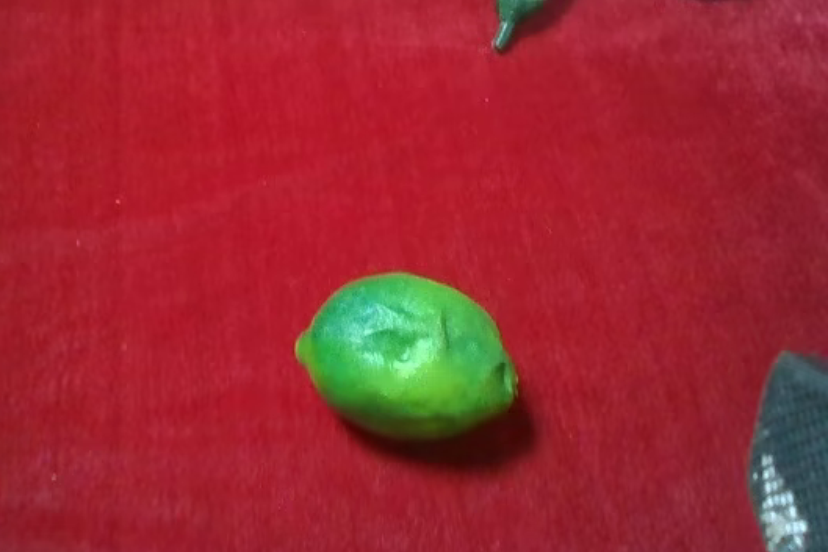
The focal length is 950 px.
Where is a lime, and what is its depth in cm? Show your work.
Pixel: (401, 352)
Edge pixels: (324, 398), (489, 316)
Apparent size = √((489 − 324)² + (398 − 316)²) = 184 px
True size ≈ 7.2 cm
Depth = focal length × true size ÷ apparent size = 950 × 7.2 ÷ 184 = 37.2 cm
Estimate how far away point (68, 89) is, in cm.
51.2
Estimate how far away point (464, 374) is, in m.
0.354
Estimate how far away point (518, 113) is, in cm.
49.8
